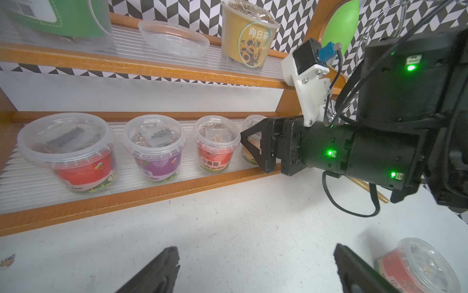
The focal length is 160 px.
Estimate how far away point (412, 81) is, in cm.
12.3
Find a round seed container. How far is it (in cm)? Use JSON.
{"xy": [217, 132], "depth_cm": 25.1}
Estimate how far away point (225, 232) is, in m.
0.234
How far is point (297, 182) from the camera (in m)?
0.338
